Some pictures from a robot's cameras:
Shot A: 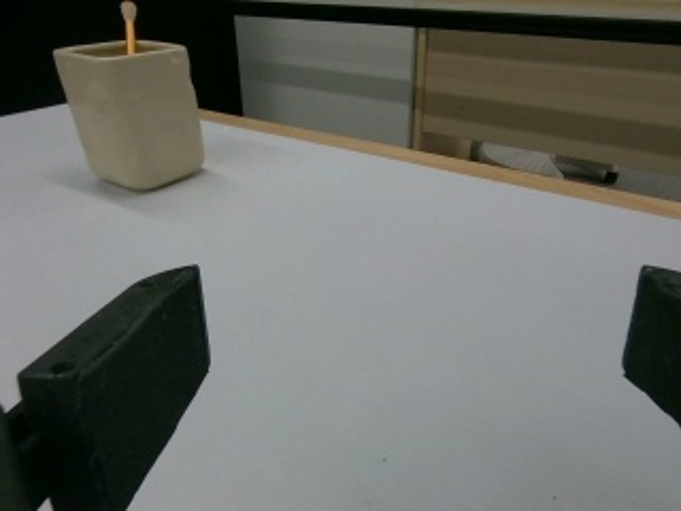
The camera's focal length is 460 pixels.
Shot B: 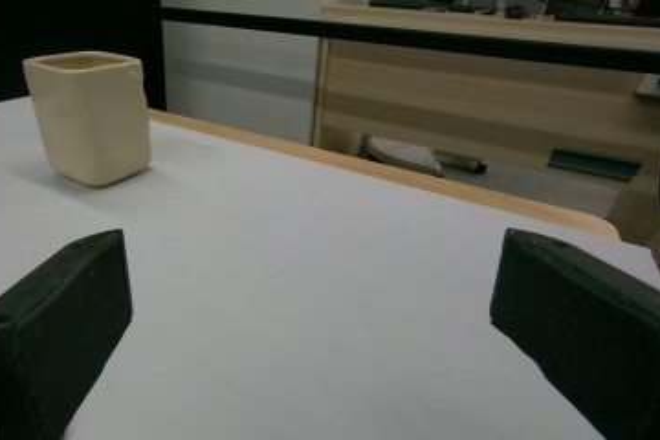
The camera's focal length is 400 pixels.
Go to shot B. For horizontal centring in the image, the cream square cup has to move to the right.
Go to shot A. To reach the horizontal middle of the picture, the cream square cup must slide right.
